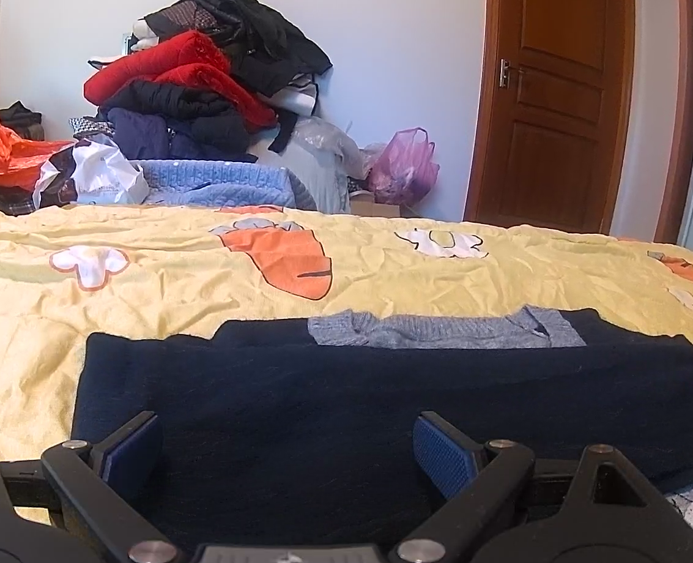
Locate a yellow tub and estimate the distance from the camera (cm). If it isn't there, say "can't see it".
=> can't see it
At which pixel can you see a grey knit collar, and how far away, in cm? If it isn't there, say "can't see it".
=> (441,330), 31 cm
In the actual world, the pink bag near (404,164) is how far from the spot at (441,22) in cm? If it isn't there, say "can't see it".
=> 83 cm
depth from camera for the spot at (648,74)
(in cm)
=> 195 cm
